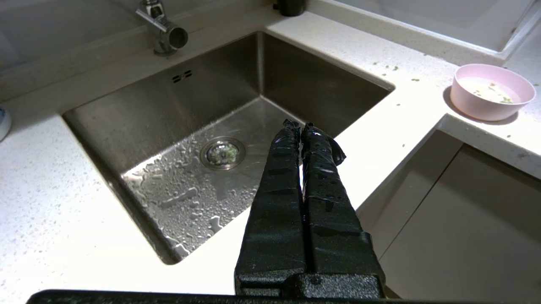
Of the pale pink bowl at <485, 110> and the drain at <222, 151>, which is a longer way from the camera? Return JSON.
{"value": "drain"}

